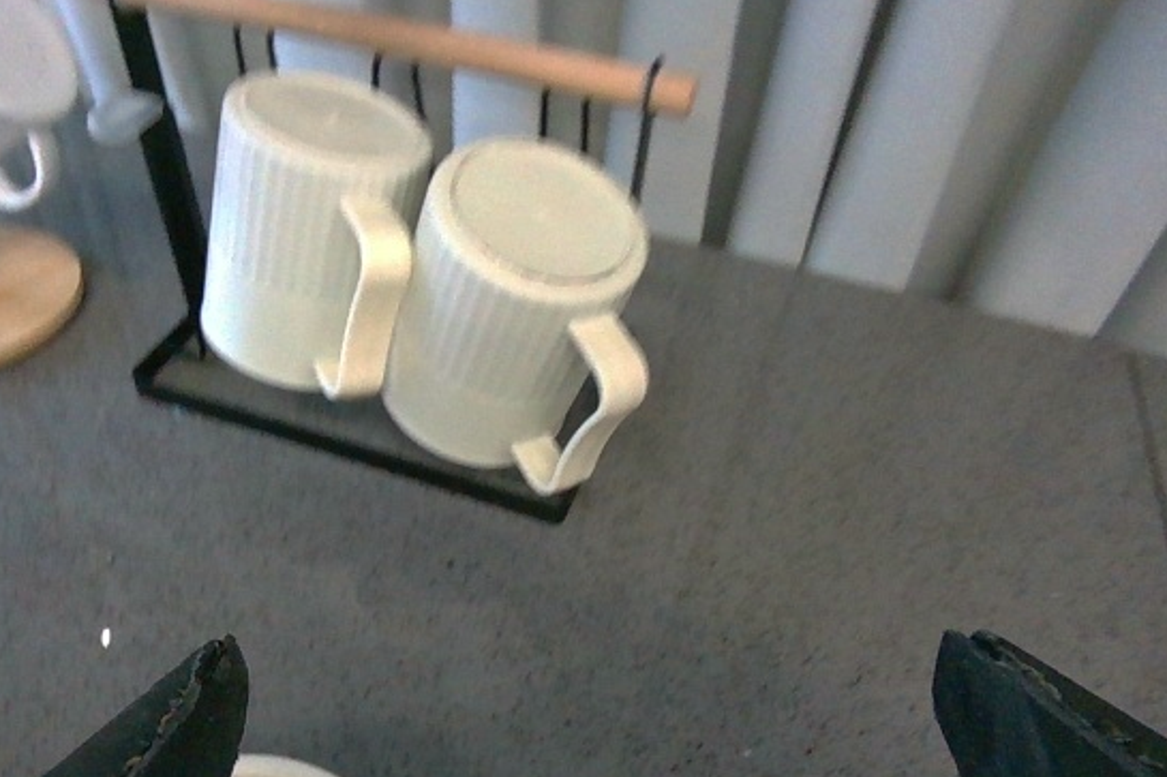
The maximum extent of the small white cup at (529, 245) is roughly 0.12 m.
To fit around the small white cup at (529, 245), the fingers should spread 0.08 m.
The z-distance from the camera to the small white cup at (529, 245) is 0.28 m.
